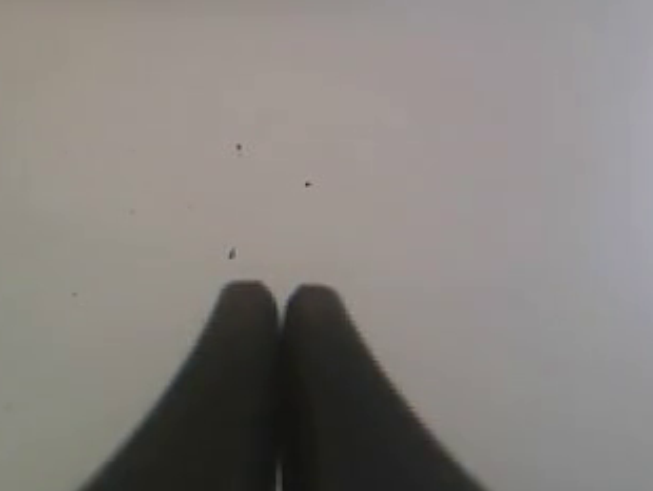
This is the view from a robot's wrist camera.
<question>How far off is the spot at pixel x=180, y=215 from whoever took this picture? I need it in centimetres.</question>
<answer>36.3</answer>
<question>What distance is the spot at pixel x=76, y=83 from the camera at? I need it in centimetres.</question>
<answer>41.9</answer>
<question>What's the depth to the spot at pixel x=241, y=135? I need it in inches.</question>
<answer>15.8</answer>
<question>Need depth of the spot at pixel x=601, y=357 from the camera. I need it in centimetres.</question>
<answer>33.1</answer>
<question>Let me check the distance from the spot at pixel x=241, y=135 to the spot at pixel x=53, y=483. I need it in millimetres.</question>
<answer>162</answer>
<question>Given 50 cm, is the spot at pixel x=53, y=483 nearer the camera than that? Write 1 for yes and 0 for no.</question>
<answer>1</answer>
